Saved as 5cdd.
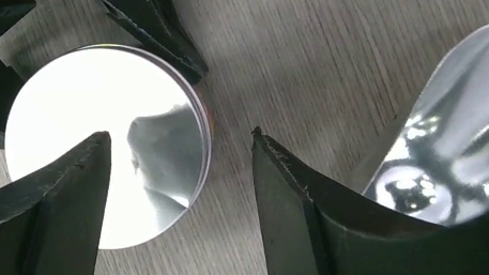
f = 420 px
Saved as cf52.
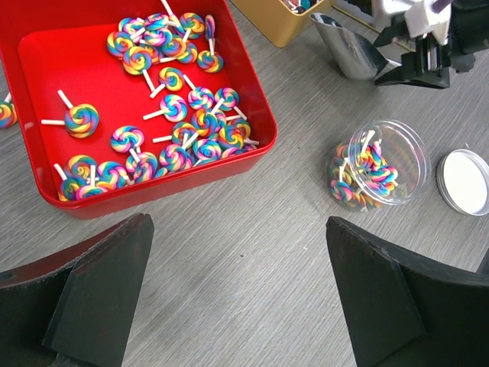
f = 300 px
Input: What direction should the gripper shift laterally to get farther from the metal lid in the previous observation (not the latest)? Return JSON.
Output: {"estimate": "right"}
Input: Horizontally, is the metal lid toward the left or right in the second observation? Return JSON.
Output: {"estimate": "right"}
